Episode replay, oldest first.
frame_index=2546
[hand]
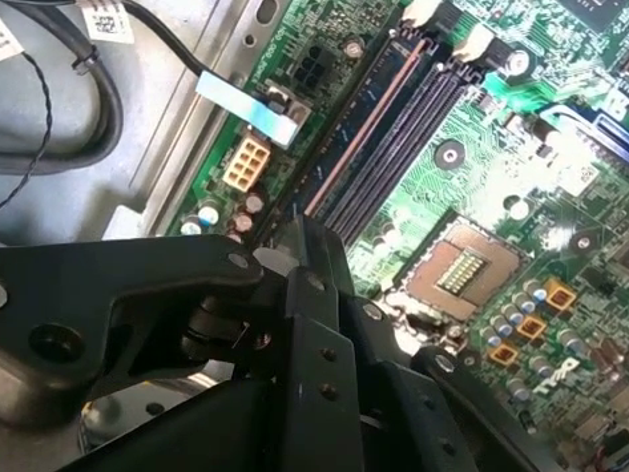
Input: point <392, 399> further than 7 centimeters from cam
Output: yes
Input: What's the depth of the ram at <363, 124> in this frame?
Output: 16.0 centimeters
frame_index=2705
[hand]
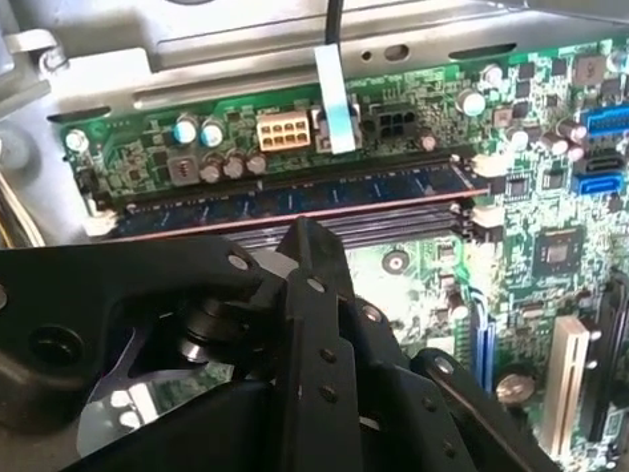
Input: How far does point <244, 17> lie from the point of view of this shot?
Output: 19.8 centimeters
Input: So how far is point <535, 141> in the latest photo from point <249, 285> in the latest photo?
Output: 14.8 centimeters
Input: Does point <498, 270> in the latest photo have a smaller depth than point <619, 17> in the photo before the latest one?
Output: no
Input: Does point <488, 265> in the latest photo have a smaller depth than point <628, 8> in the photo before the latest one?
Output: no
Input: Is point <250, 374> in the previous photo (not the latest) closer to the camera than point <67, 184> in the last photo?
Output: yes
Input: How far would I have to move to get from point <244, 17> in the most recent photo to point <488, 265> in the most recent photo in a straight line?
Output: 14.5 centimeters
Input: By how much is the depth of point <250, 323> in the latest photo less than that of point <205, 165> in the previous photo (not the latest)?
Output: 9.2 centimeters
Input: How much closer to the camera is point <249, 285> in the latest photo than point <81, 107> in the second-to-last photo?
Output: 9.2 centimeters
